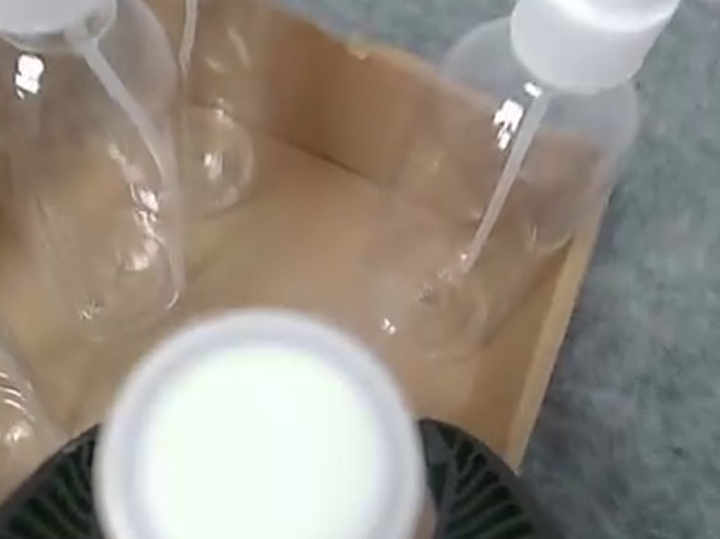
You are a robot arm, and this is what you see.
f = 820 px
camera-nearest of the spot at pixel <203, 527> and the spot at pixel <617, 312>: The spot at pixel <203, 527>
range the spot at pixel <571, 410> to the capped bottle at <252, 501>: 8.1 inches
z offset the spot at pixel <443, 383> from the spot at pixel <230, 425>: 6.6 inches
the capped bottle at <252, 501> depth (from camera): 4.0 inches
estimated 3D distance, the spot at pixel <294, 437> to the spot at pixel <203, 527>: 0.6 inches
